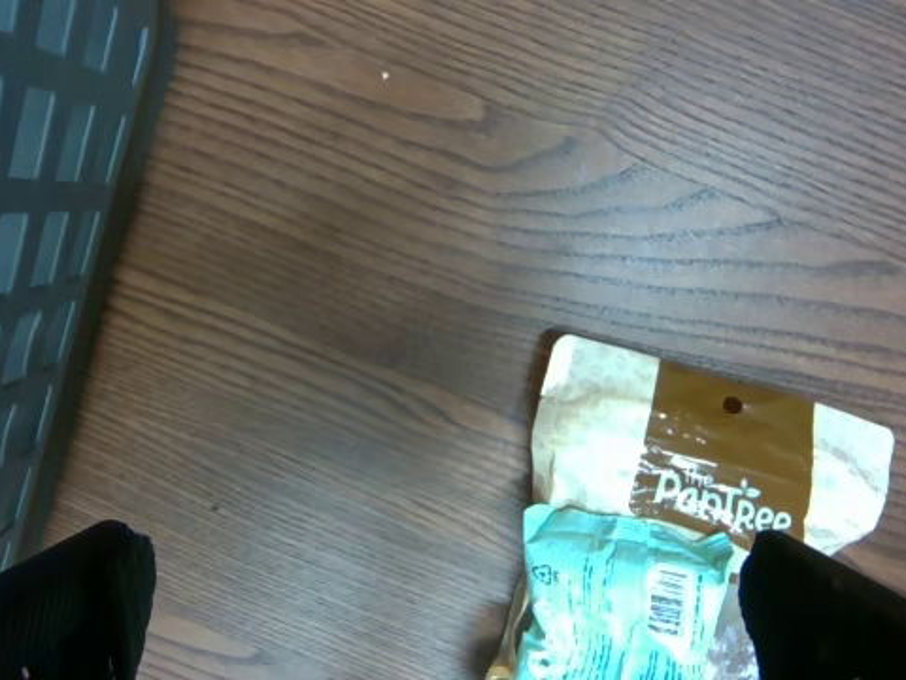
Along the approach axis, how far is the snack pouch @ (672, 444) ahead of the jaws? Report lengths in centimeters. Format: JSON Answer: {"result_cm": 13}
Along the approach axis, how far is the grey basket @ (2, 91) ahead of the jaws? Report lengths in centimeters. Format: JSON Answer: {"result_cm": 9}
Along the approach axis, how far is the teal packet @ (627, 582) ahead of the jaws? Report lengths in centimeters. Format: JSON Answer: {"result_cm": 10}
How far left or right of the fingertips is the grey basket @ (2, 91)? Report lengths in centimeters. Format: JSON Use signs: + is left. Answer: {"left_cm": 11}
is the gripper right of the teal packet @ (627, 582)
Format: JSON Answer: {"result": false}
